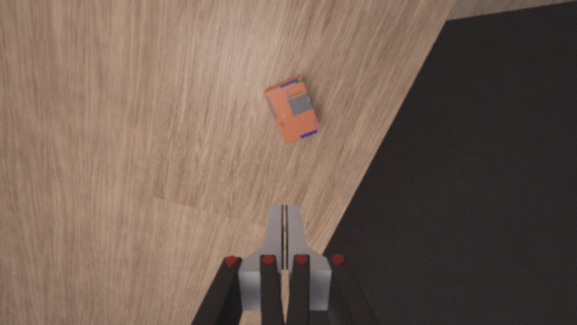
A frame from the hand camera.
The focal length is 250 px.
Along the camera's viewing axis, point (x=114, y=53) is 38.1 cm out.
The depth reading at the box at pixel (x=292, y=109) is 36.9 cm.
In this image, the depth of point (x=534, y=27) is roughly 60.5 cm.
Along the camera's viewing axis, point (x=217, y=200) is 49.1 cm out.
